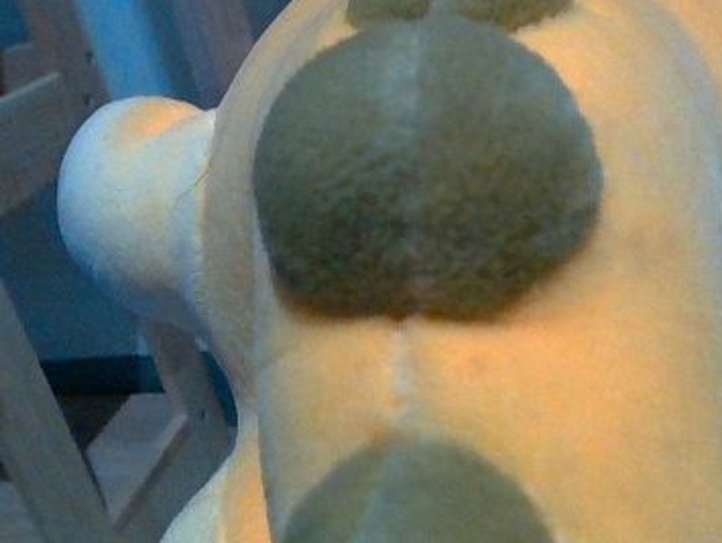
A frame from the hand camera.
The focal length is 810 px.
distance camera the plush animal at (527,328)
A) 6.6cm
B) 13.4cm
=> A
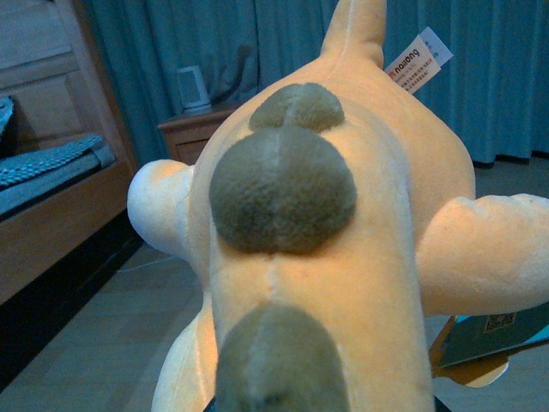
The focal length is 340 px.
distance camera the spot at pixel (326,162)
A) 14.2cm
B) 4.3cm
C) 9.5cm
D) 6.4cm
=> D
